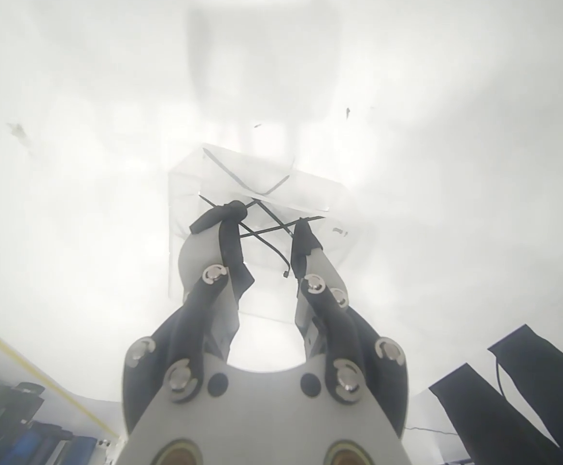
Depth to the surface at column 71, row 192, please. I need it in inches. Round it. Roughly 6 inches.
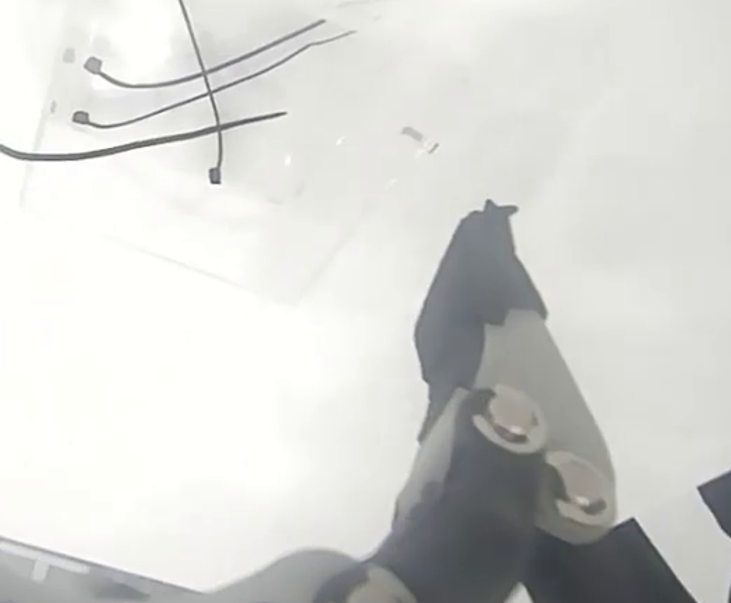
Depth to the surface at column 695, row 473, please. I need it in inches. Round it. Roughly 15 inches.
